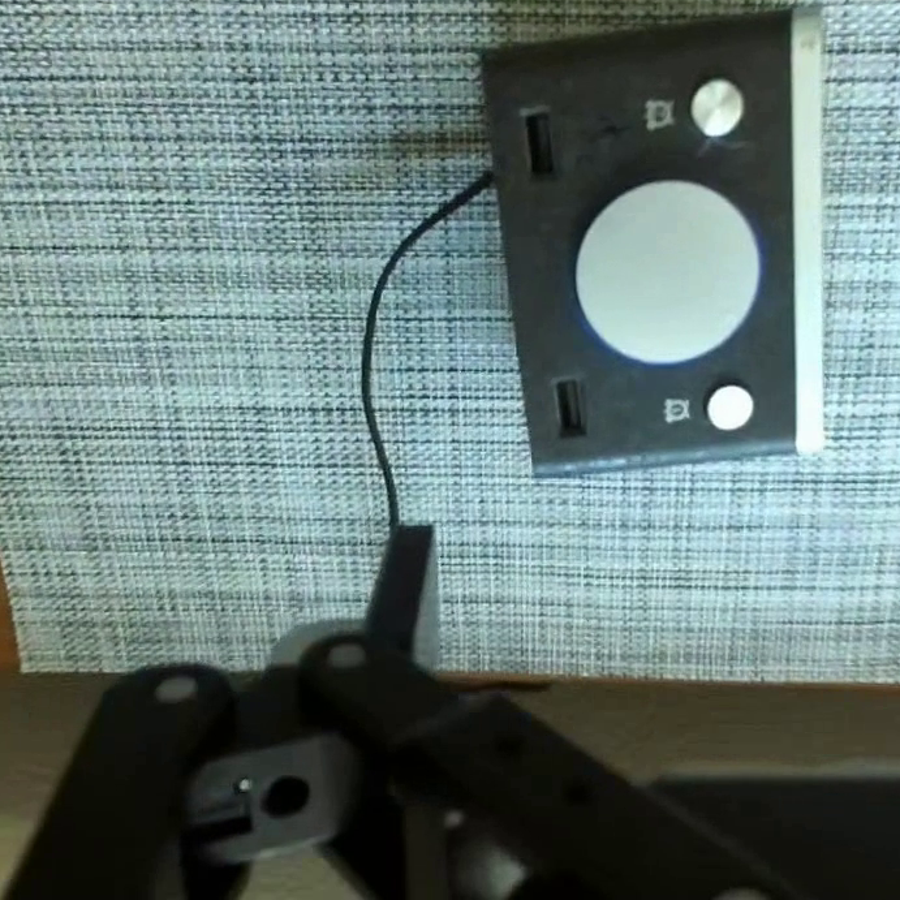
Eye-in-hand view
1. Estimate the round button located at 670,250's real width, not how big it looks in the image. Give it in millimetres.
38 mm wide.
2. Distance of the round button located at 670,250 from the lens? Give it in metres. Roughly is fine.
The camera is 0.20 m from the round button located at 670,250.
